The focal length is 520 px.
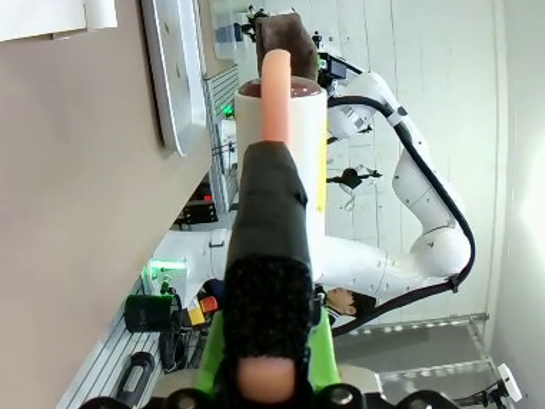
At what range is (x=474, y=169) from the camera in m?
4.07

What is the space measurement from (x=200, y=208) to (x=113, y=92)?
5.910ft

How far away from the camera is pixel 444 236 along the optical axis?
1.13m

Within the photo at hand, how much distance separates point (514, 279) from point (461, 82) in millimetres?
1614

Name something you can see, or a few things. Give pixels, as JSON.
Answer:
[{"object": "lint roller", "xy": [282, 122]}]

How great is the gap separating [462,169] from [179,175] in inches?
141.62

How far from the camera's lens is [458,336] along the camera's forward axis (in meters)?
4.29

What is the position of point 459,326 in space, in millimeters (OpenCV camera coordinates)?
(1733, 1123, 4470)

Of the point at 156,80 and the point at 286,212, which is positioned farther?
the point at 156,80

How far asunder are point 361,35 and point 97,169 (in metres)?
3.68

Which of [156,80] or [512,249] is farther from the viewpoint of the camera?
[512,249]

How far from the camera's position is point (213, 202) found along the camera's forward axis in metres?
2.42

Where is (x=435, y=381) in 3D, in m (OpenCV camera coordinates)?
(1.275, 1.365, 3.726)

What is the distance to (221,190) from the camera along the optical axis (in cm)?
238.6

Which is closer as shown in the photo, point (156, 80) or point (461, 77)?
point (156, 80)

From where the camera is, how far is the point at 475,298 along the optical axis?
4373mm

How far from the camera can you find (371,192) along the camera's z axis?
429.4cm

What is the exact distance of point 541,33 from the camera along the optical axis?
3.07 m
